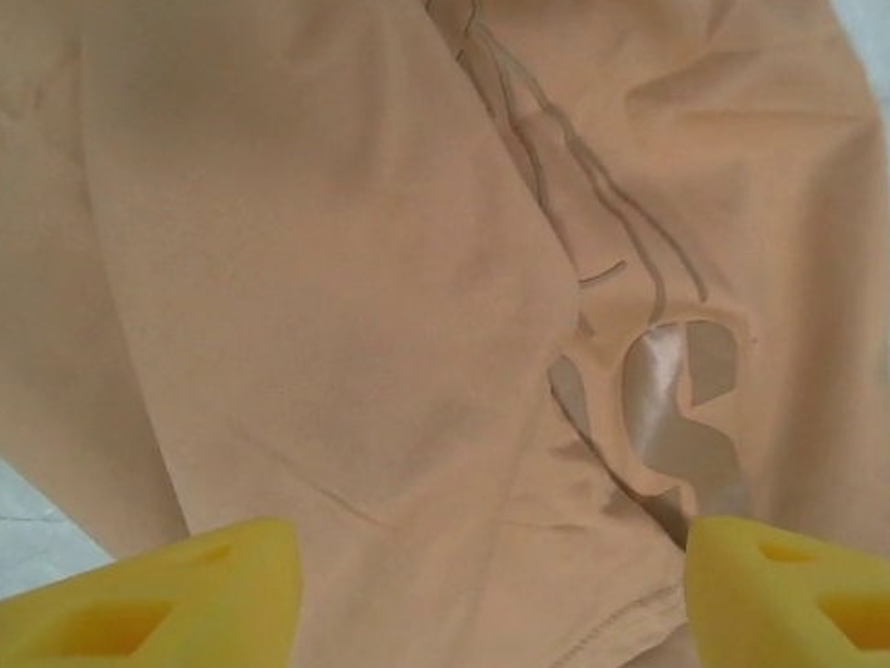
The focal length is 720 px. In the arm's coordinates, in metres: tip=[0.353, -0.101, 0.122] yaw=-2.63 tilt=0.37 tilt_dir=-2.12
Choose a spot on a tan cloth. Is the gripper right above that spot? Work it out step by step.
Tan cloth: at (414, 201)
Going straight down, the gripper lands at: (377, 343)
Offset right in the picture ≈ 0.010 m
Offset up in the picture ≈ 0.032 m
Picture right, in the arm's axes = (cos(yaw), sin(yaw)) = (cos(-2.63), sin(-2.63)) = (-0.872, -0.490)
Picture up, in the arm's axes = (-sin(yaw), cos(yaw)) = (0.490, -0.872)
Move = offset right * picture right + offset up * picture up = 0.010 * (-0.872, -0.490) + 0.032 * (0.490, -0.872) = (0.007, -0.033) m
New position = tip + move = (0.353, -0.101) + (0.007, -0.033) = (0.360, -0.134) m
Distance to move = sqrt(0.007^2 + (-0.033)^2) = 0.034 m
Lined up (within 0.02 m)? 0.034 >= 0.02, so no
